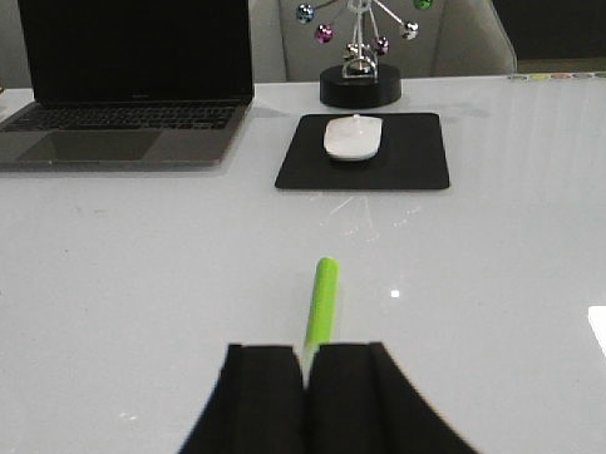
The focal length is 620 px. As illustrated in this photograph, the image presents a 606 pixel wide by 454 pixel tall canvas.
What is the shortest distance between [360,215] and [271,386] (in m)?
0.432

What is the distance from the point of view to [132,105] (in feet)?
2.604

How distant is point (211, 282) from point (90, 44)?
492 millimetres

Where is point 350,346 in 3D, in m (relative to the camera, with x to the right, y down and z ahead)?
(0.009, 0.022, 0.114)

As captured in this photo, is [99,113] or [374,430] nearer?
[374,430]

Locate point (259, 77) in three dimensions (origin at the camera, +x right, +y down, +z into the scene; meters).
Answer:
(-0.072, -0.245, 1.008)

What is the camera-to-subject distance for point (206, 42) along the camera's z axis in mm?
782

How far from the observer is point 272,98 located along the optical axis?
821 mm

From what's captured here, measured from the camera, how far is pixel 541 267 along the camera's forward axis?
0.446 metres

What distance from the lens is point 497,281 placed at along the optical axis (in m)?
0.433

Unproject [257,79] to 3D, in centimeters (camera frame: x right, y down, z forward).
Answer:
(-7.4, -24.0, 100.6)

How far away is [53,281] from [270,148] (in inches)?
11.25

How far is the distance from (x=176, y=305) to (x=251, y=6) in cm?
69.2

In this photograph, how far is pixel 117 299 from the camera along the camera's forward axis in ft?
1.439

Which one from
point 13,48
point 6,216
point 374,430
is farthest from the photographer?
point 13,48

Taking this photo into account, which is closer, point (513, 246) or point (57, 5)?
point (513, 246)

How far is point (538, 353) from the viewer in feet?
1.210

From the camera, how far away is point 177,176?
0.619 meters

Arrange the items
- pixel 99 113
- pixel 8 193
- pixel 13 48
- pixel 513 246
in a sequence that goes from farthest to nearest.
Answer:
pixel 13 48
pixel 99 113
pixel 8 193
pixel 513 246

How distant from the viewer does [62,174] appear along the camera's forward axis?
63.6 cm

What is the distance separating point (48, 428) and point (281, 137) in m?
0.434

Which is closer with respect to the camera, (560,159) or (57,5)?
(560,159)

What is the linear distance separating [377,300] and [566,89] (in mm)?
514
